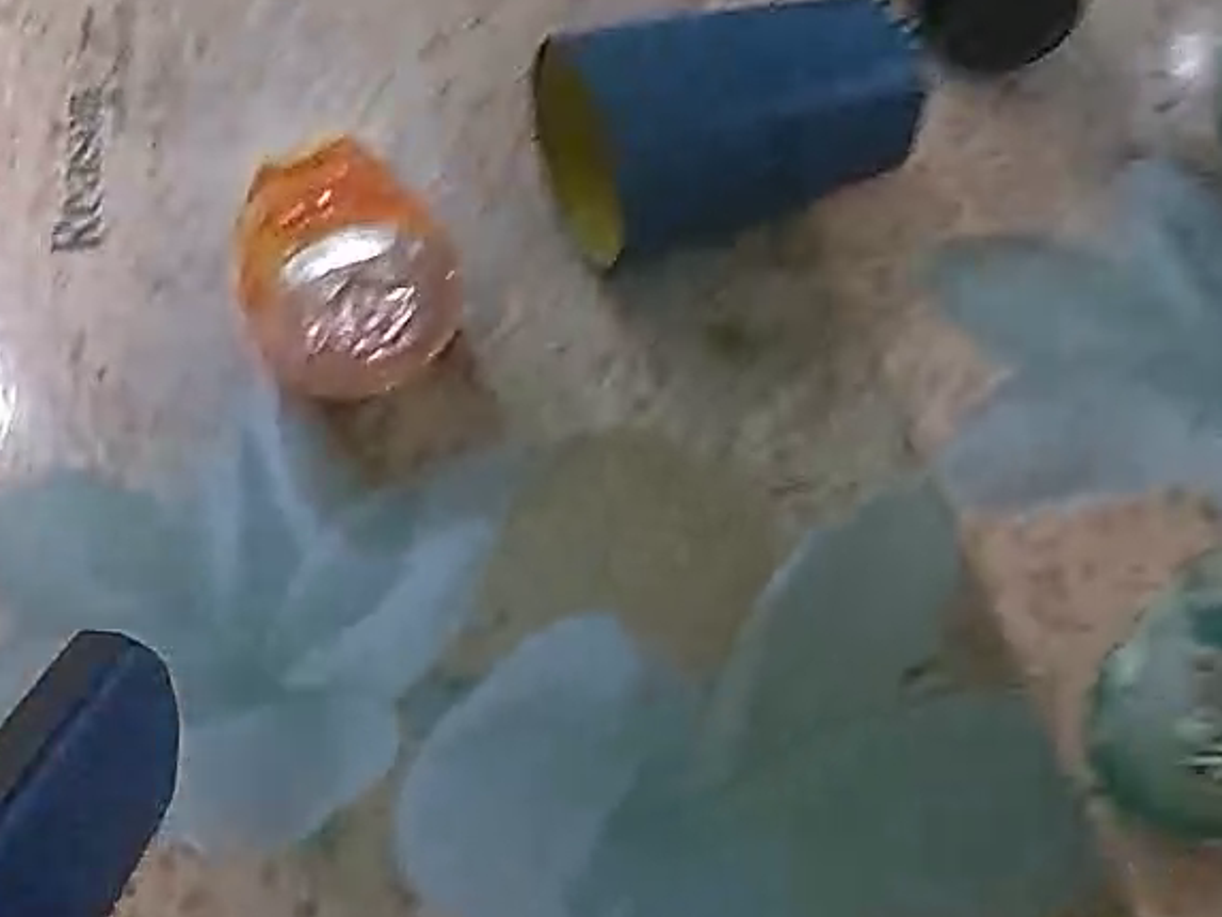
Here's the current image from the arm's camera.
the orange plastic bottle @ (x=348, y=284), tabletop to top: 6 centimeters
